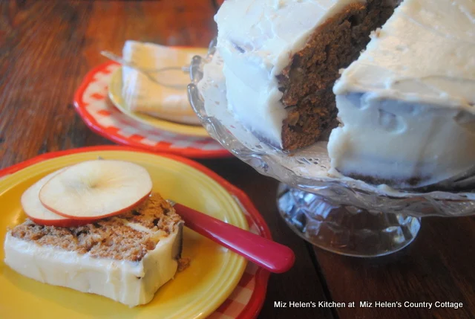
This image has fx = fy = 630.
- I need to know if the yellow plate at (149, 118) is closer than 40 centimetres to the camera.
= No.
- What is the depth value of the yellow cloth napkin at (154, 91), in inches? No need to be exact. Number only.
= 28
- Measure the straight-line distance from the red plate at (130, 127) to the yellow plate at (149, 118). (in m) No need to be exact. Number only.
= 0.02
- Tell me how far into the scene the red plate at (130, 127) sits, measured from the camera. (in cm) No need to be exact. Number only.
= 69
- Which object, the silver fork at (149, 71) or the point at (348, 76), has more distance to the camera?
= silver fork at (149, 71)
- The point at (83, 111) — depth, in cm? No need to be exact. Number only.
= 69
